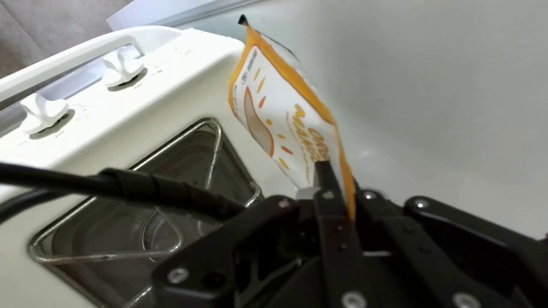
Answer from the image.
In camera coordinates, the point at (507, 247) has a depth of 97 mm.
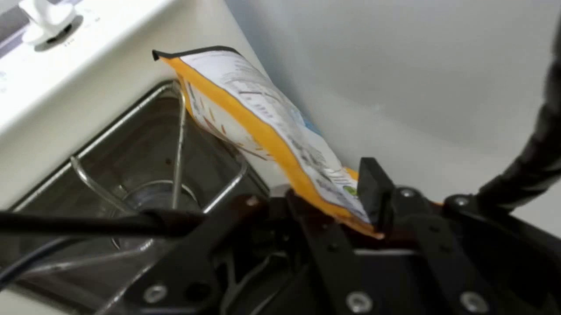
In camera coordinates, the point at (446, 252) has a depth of 88 mm.
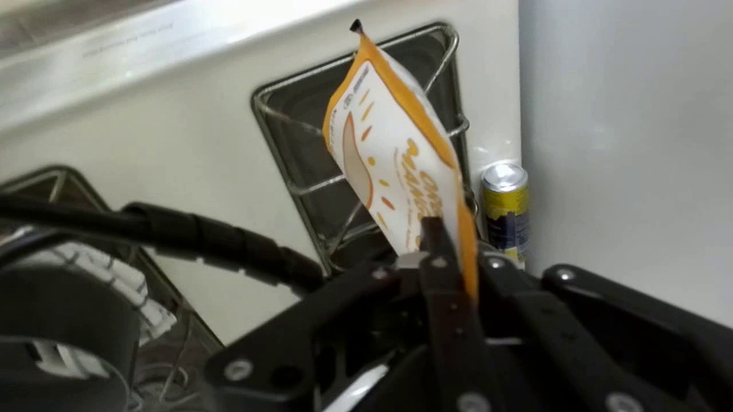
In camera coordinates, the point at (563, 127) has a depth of 554 mm.
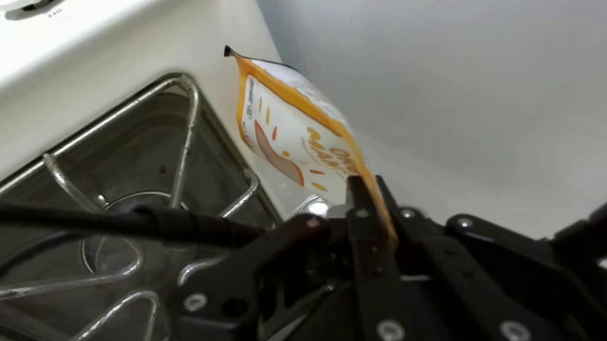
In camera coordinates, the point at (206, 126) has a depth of 302 mm.
